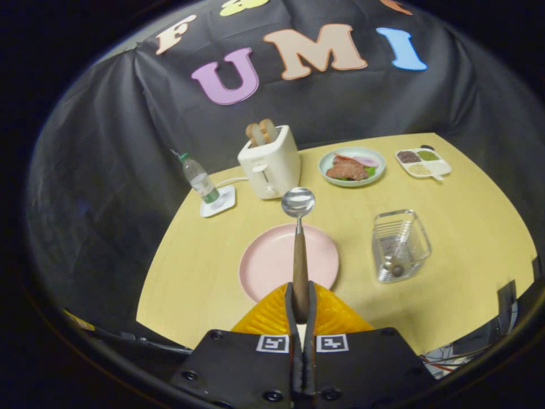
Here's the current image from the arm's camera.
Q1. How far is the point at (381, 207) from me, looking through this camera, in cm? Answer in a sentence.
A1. The camera sees the point at (381, 207) at a depth of 38.0 cm.

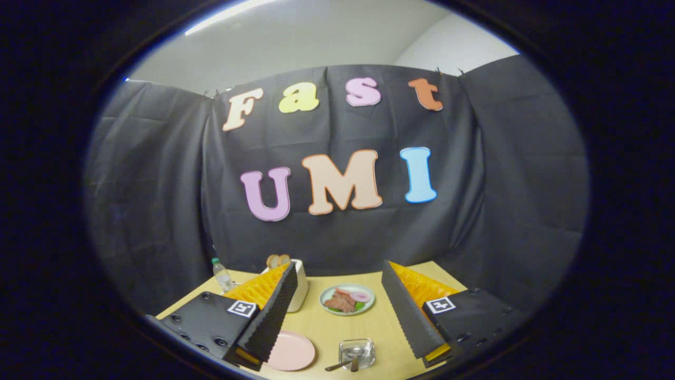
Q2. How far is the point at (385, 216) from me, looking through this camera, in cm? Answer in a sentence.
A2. The camera sees the point at (385, 216) at a depth of 80.5 cm.

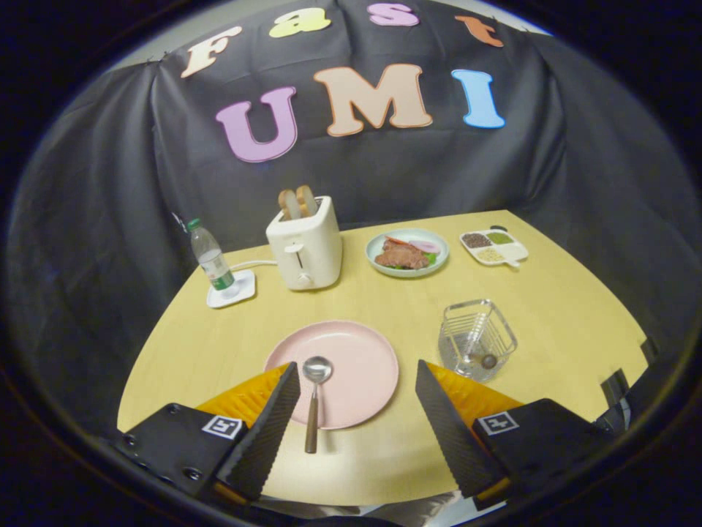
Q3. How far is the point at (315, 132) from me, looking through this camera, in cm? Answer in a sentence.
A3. The camera sees the point at (315, 132) at a depth of 65.8 cm.

